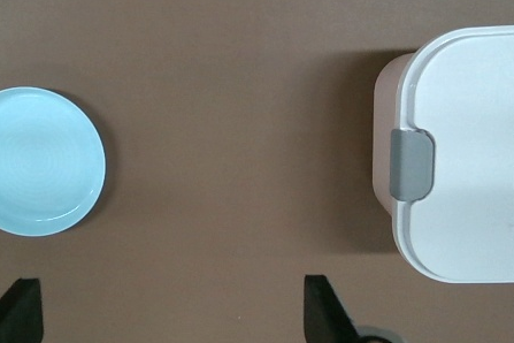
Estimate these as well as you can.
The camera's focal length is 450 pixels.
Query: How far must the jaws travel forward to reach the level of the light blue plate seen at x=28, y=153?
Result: 38.8 cm
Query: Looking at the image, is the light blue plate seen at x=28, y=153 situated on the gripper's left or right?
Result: left
